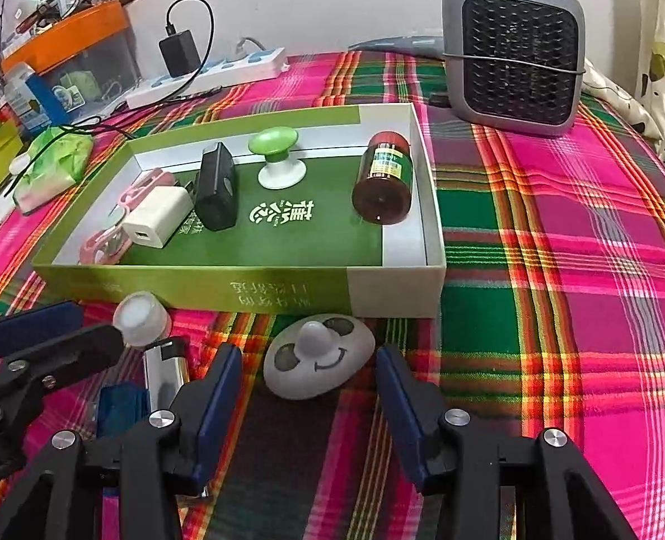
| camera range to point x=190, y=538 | 3.7 inches. |
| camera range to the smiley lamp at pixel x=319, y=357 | 4.7 inches. |
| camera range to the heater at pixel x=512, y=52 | 7.5 inches. |
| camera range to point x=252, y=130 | 9.4 inches. |
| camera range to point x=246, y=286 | 5.6 inches. |
